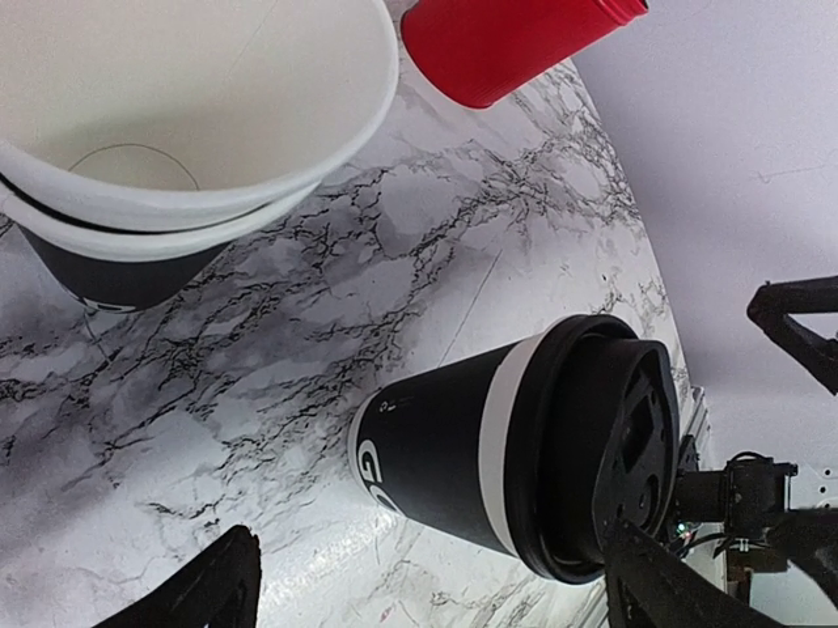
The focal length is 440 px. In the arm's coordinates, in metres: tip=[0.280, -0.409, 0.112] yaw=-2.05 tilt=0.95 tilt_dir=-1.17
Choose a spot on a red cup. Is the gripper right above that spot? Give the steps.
Red cup: at (478, 49)
Going straight down, the gripper lands at: (270, 498)
Offset right in the picture: about 0.097 m
Offset up in the picture: about 0.273 m
Picture right, in the arm's axes = (cos(yaw), sin(yaw)) = (cos(-2.05), sin(-2.05)) = (-0.461, -0.887)
Picture up, in the arm's axes = (-sin(yaw), cos(yaw)) = (0.887, -0.461)
Move = offset right * picture right + offset up * picture up = 0.097 * (-0.461, -0.887) + 0.273 * (0.887, -0.461) = (0.197, -0.212) m
Target = tip + move = (0.280, -0.409) + (0.197, -0.212) = (0.477, -0.621) m
Length of the move = sqrt(0.197^2 + (-0.212)^2) = 0.289 m
Lined up (within 0.02 m)? 0.289 >= 0.02, so no
